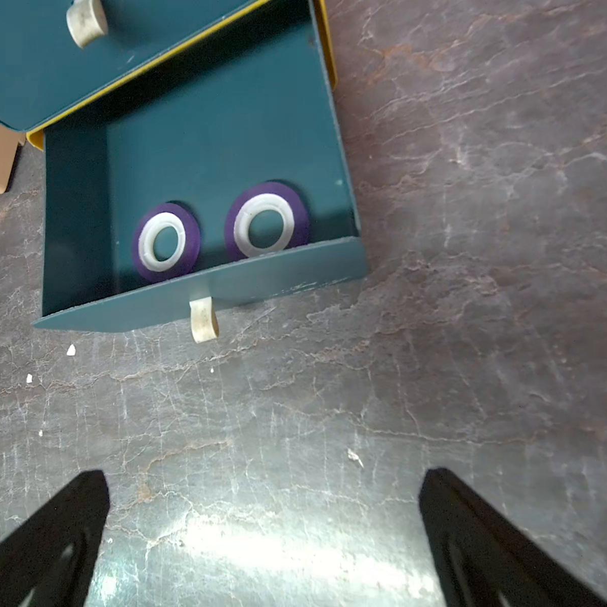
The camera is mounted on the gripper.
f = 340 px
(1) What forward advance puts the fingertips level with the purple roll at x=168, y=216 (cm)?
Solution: It's 18 cm.
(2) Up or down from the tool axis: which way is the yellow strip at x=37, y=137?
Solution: Move up.
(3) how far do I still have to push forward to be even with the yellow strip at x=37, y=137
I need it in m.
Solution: The yellow strip at x=37, y=137 is 0.17 m ahead.
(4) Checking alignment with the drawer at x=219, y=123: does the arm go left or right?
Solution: Confirmed: left.
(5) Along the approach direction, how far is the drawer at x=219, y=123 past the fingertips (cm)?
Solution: 21 cm in the pointing direction.
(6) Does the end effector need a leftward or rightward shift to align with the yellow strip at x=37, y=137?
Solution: Pretty sure it's left.
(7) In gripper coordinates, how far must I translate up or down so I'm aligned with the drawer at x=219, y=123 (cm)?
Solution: In the gripper frame, the vertical correction needed to align with the drawer at x=219, y=123 is 8 cm up.
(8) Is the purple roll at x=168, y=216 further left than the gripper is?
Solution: Yes
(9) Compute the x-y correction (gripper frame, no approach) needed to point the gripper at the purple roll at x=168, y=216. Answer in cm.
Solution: It's 7 cm to the left and 3 cm up.
